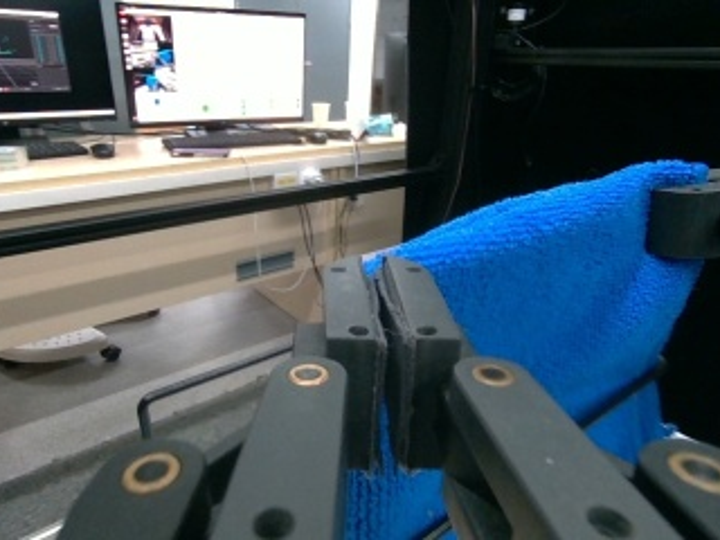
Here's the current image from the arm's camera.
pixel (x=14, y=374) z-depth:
1.53 m
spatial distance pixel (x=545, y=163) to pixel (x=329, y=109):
0.98 m
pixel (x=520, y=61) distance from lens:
1.34 m
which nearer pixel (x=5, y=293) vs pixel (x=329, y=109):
pixel (x=5, y=293)
